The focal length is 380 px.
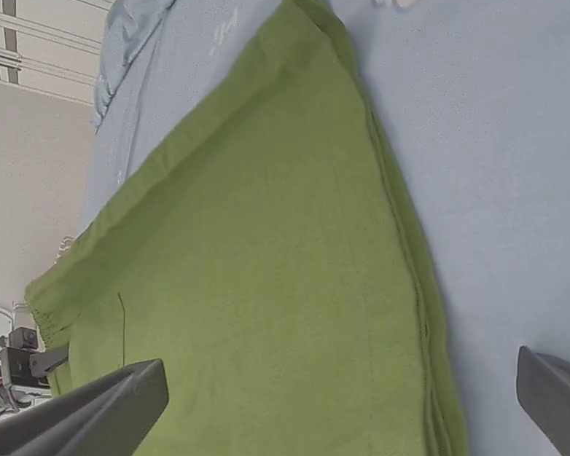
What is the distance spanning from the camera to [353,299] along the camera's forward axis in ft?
0.423

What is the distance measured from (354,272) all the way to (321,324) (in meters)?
0.025

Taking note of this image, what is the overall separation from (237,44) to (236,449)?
0.265 meters

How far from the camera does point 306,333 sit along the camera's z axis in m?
0.146

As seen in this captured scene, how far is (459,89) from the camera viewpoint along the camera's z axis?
0.356 feet

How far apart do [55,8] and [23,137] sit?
180.3cm

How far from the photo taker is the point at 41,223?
3.068 m

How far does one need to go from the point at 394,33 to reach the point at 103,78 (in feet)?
3.428

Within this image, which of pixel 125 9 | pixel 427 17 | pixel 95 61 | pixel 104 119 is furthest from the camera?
pixel 95 61

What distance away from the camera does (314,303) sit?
145mm

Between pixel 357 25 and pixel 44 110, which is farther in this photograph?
pixel 44 110

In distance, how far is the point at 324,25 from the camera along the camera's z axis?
15.9 cm

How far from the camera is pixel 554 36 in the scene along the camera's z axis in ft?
0.268

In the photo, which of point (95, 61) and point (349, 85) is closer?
point (349, 85)

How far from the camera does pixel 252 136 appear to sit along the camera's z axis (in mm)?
187

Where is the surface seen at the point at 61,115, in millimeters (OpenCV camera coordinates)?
(-1822, -852, 2753)

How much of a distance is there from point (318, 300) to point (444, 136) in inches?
2.99

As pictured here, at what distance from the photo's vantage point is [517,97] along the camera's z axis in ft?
0.300

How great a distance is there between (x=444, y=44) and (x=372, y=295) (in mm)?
90

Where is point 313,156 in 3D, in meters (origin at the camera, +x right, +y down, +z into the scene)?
(0.012, -0.030, 0.156)

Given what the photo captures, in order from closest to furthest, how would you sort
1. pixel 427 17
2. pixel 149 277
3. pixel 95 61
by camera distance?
pixel 427 17
pixel 149 277
pixel 95 61

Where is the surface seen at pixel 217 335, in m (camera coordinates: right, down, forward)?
(-0.036, 0.057, 0.199)
